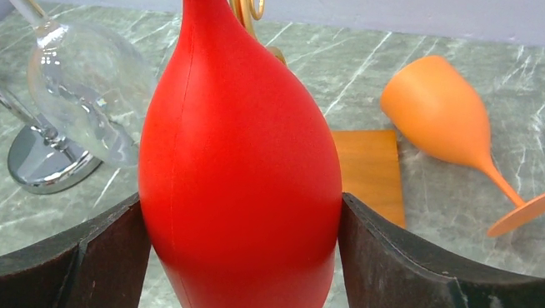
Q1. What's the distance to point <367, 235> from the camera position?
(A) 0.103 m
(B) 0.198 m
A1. A

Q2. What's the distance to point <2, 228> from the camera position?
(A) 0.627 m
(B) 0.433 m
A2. B

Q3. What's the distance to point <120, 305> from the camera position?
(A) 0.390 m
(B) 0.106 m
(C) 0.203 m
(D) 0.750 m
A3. B

